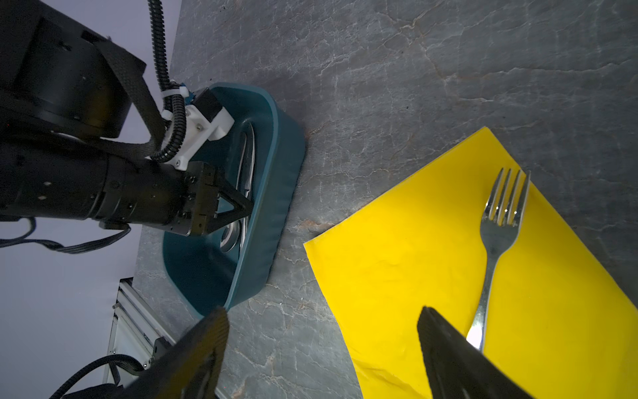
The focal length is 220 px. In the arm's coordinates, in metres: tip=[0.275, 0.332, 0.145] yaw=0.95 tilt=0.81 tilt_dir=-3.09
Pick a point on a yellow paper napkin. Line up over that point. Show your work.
Yellow paper napkin: pixel (414, 258)
Going straight down, the gripper lands at: (398, 268)
Offset right in the image ≈ 0.013 m
Offset up in the image ≈ 0.009 m
Image right, in the arm's axes = (cos(yaw), sin(yaw)) = (cos(0.95), sin(0.95)) = (0.582, 0.813)
Image up, in the arm's axes = (-sin(yaw), cos(yaw)) = (-0.813, 0.582)
Move = offset right * image right + offset up * image up = 0.013 * (0.582, 0.813) + 0.009 * (-0.813, 0.582) = (0.000, 0.016) m
Target = tip + move = (0.275, 0.332) + (0.000, 0.016) = (0.275, 0.348) m
Length of the move = sqrt(0.000^2 + 0.016^2) = 0.016 m
Already lined up (within 0.02 m)? 0.016 < 0.02, so yes
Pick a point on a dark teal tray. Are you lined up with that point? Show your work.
Dark teal tray: pixel (276, 193)
Going straight down, the gripper lands at: (398, 268)
Offset right in the image ≈ -0.116 m
Offset up in the image ≈ 0.069 m
Image right, in the arm's axes = (cos(yaw), sin(yaw)) = (cos(0.95), sin(0.95)) = (0.582, 0.813)
Image up, in the arm's axes = (-sin(yaw), cos(yaw)) = (-0.813, 0.582)
Move = offset right * image right + offset up * image up = -0.116 * (0.582, 0.813) + 0.069 * (-0.813, 0.582) = (-0.124, -0.054) m
Target = tip + move = (0.275, 0.332) + (-0.124, -0.054) = (0.151, 0.278) m
Length of the move = sqrt((-0.124)^2 + (-0.054)^2) = 0.135 m
Lined up (within 0.02 m)? 0.135 >= 0.02, so no
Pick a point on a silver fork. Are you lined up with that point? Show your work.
Silver fork: pixel (497, 242)
Going straight down, the gripper lands at: (398, 268)
Offset right in the image ≈ 0.072 m
Offset up in the image ≈ 0.025 m
Image right, in the arm's axes = (cos(yaw), sin(yaw)) = (cos(0.95), sin(0.95)) = (0.582, 0.813)
Image up, in the arm's axes = (-sin(yaw), cos(yaw)) = (-0.813, 0.582)
Move = offset right * image right + offset up * image up = 0.072 * (0.582, 0.813) + 0.025 * (-0.813, 0.582) = (0.022, 0.073) m
Target = tip + move = (0.275, 0.332) + (0.022, 0.073) = (0.297, 0.405) m
Length of the move = sqrt(0.022^2 + 0.073^2) = 0.076 m
Lined up (within 0.02 m)? 0.076 >= 0.02, so no
